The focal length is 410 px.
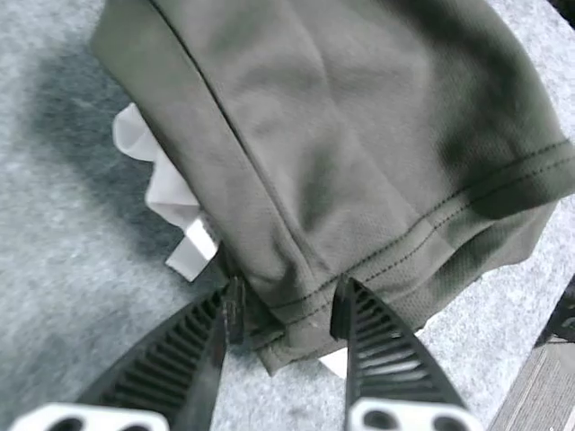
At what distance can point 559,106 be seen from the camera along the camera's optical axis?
25.2 centimetres

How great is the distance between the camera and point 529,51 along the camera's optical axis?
0.252 m

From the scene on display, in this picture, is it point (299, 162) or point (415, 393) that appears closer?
point (415, 393)

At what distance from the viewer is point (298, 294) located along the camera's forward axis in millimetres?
147

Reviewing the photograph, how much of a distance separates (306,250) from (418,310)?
2.32 inches

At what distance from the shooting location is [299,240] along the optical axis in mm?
146

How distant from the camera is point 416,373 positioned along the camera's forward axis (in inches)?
3.37

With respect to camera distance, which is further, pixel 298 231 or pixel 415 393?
pixel 298 231

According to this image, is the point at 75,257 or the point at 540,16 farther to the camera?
the point at 540,16

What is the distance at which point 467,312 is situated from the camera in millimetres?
204

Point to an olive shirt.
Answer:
(350, 135)

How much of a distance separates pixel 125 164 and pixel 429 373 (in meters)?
0.139

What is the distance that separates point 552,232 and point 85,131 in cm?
24.6

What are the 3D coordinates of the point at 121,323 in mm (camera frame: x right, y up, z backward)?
(-62, -44, -160)

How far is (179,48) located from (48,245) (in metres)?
0.090

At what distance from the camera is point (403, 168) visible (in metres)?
0.169

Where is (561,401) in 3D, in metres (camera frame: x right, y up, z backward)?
(0.664, -0.451, -0.959)

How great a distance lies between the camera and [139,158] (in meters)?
0.164
